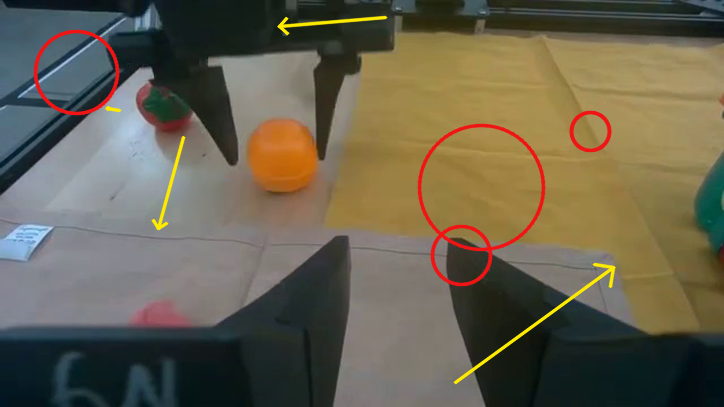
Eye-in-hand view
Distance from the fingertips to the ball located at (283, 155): 7 inches.
